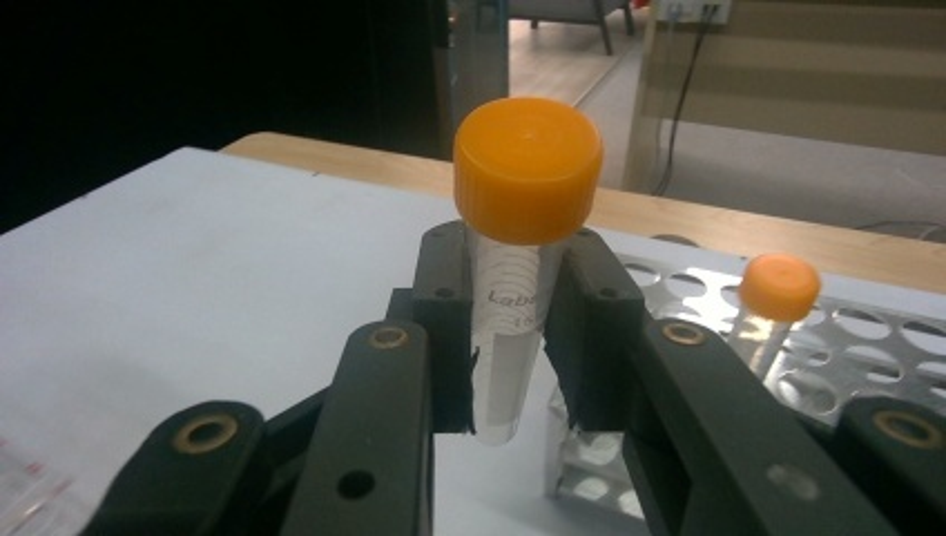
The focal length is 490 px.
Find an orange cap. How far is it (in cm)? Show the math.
Position in the image: (527, 146)
Edges: (456, 171), (599, 171)
Size in pixels = 599 - 456 = 143 px
Actual size: about 1.7 cm
Distance from the camera = focal length * actual size / size in pixels = 490 * 1.7 / 143 = 5.8 cm
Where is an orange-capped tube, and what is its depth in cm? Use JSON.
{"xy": [779, 286], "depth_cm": 14.5}
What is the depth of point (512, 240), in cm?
6.3
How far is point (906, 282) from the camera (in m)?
0.352
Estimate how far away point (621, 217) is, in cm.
44.1
